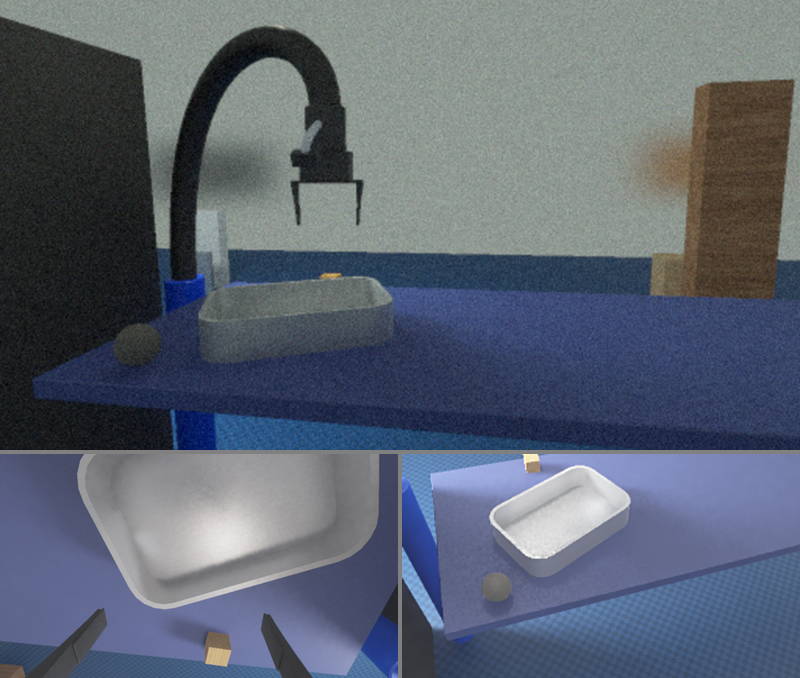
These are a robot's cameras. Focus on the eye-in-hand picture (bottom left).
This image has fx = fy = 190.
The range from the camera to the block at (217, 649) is 31.9 cm.
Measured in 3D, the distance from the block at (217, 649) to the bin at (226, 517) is 21.1 cm.
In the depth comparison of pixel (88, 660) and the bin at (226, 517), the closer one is the bin at (226, 517).
